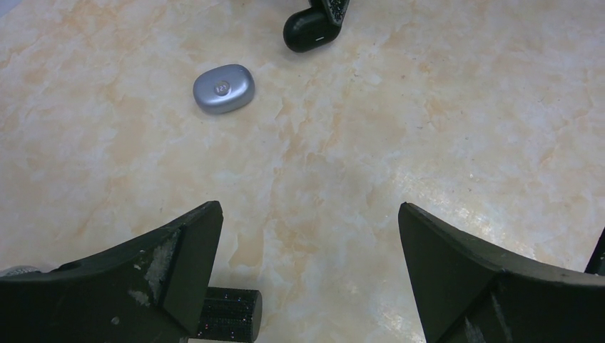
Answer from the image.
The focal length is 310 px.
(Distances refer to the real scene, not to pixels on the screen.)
Q1. Quick check: how far is the point at <173, 209> from the point at <397, 199>? A rough figure will do.
A1. 8 in

Q2. What is the distance between the camera and the point at <543, 71>? A rough figure will do.
A2. 13 in

Q3. For this image, is the point at <173, 209> less than 20 in away from the camera? Return a boolean.
A3. true

Q4. What depth would a depth sensor at the camera report for the point at <98, 183>? A rough figure will do.
A4. 12 in

Q5. Along the viewing direction, how far away is the point at <499, 209>? A rough figure will do.
A5. 11 in

